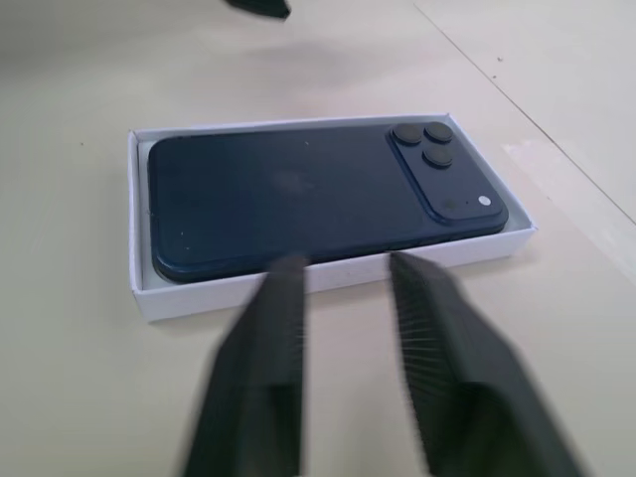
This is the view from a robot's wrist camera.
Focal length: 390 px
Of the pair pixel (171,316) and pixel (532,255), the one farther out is pixel (532,255).
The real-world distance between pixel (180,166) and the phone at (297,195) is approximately 5.1 centimeters.
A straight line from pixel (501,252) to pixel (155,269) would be 16.0 centimeters long.
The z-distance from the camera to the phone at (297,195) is 16.8 centimeters.
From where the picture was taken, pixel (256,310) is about 7.2 centimeters away.
